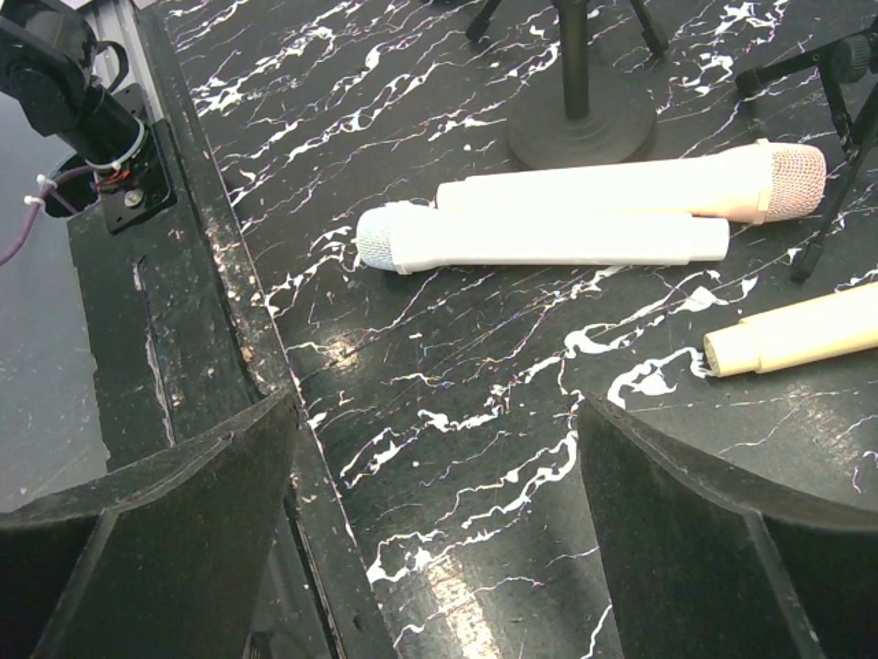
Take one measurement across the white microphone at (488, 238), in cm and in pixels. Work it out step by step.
Physical size ≈ 23.1 cm
Opposite edges: (357, 238), (729, 238)
Size in pixels = 729 - 357 = 372 px
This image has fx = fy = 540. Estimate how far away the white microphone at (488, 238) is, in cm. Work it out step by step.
Distance = focal length × physical size / size in pixels = 540 × 23.1 / 372 = 33.5 cm
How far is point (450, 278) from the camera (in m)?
0.379
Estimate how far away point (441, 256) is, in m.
0.356
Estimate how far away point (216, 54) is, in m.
0.572
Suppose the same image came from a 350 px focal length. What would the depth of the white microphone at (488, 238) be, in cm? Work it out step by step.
Distance = focal length × physical size / size in pixels = 350 × 23.1 / 372 = 21.7 cm
